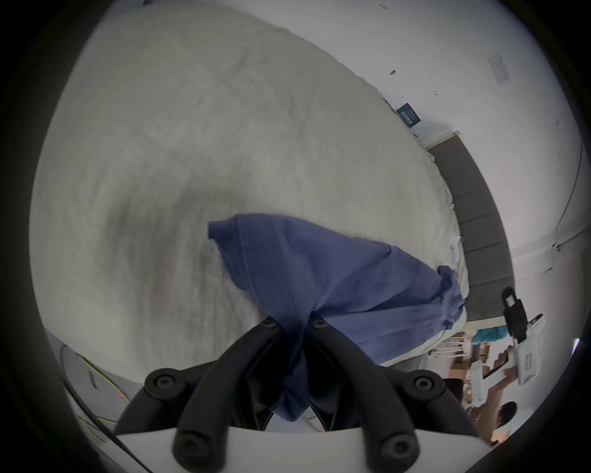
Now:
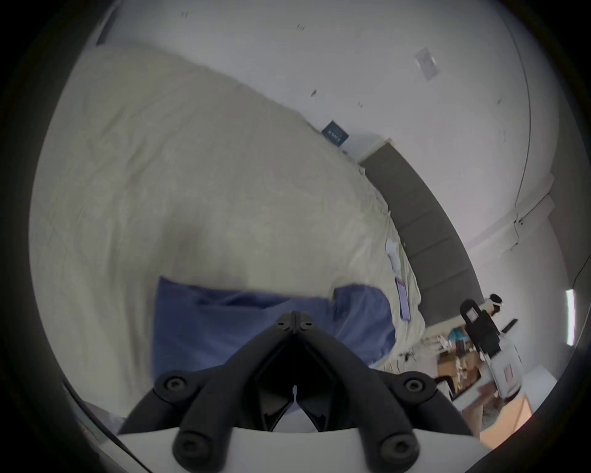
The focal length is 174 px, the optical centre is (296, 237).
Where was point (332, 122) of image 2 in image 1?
[407, 104]
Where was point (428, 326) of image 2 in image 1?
[467, 321]
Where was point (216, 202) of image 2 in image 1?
[363, 174]
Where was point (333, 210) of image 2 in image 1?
[422, 196]
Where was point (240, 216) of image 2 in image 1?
[379, 190]
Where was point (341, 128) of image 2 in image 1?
[414, 111]
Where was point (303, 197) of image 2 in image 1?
[406, 180]
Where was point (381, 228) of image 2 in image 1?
[447, 219]
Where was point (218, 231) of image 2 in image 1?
[370, 202]
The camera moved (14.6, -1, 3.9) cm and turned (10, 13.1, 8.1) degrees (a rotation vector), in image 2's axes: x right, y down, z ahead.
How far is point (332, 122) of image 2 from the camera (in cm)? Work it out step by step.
Same point in image 1: (407, 104)
Lens distortion: too large to triangulate
Depth ≈ 96.7 cm
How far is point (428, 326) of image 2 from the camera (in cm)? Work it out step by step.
Same point in image 1: (467, 321)
Lens distortion: too large to triangulate
Depth ≈ 51.4 cm
